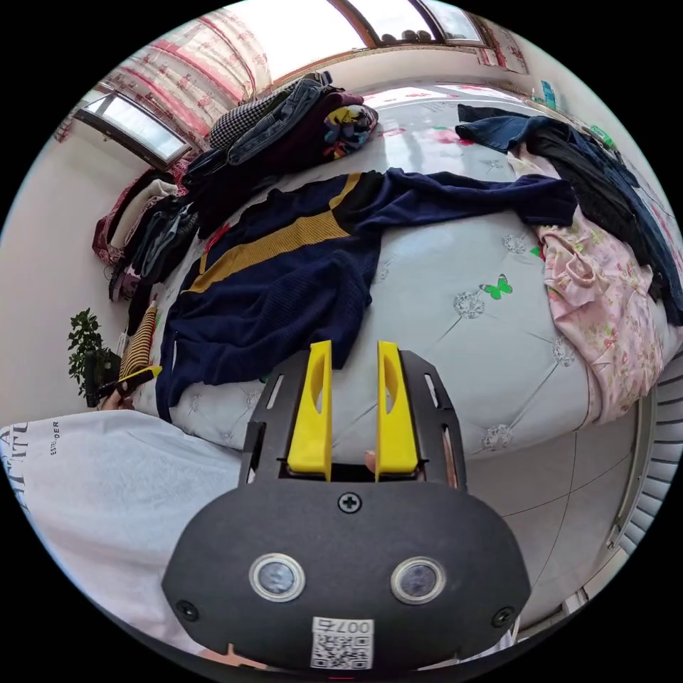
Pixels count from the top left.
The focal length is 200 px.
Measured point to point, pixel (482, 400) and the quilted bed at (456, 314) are 8.8 centimetres apart.
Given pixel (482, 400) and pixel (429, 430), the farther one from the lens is pixel (482, 400).
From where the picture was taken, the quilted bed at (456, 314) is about 18.0 centimetres away.
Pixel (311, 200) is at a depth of 32.3 centimetres.
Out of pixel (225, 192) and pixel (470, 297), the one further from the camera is pixel (225, 192).
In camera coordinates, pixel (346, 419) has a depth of 19.8 centimetres.
